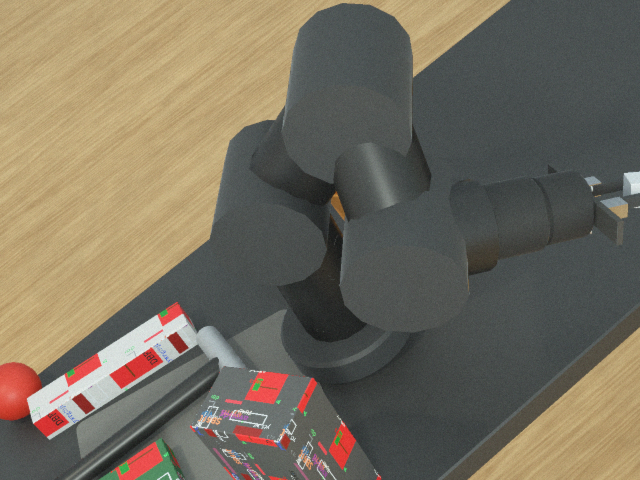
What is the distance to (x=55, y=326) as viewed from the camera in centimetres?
249.8

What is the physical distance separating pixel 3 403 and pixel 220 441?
0.417 m

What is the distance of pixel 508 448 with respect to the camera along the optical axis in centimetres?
178.7

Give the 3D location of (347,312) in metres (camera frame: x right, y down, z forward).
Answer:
(0.027, 0.072, 1.110)

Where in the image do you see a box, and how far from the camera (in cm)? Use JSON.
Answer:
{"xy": [112, 371], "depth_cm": 124.5}

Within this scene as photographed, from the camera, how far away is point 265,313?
1.260 m

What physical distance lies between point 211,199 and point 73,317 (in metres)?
0.412

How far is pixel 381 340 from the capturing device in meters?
1.111

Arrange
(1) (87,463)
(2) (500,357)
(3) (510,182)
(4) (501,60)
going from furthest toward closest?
(4) (501,60), (1) (87,463), (2) (500,357), (3) (510,182)

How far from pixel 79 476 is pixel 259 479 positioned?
0.906ft

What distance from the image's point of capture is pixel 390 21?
3.156 feet

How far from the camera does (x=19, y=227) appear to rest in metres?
2.846

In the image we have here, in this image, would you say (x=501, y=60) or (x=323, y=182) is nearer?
(x=323, y=182)

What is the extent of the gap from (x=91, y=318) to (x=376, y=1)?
1.110 meters

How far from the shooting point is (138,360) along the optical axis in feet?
4.101

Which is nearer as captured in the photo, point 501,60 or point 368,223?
point 368,223

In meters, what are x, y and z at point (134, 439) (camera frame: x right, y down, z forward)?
(-0.197, 0.211, 1.182)

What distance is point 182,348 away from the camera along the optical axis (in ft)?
4.149
